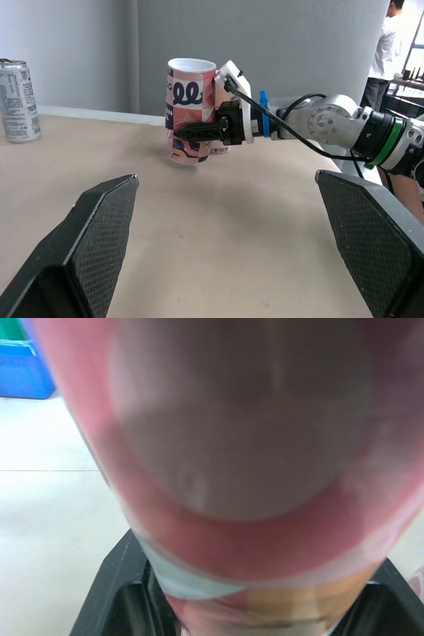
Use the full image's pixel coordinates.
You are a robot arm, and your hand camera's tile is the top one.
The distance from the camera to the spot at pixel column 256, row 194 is 14 in.
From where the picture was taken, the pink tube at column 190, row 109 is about 15 in away.
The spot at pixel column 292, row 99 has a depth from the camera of 14 in.
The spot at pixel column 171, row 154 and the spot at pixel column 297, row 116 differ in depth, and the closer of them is the spot at pixel column 297, row 116.
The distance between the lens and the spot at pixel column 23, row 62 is 18 in.
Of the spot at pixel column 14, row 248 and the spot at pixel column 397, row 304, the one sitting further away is the spot at pixel column 14, row 248.
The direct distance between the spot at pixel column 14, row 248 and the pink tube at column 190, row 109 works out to 10 in.
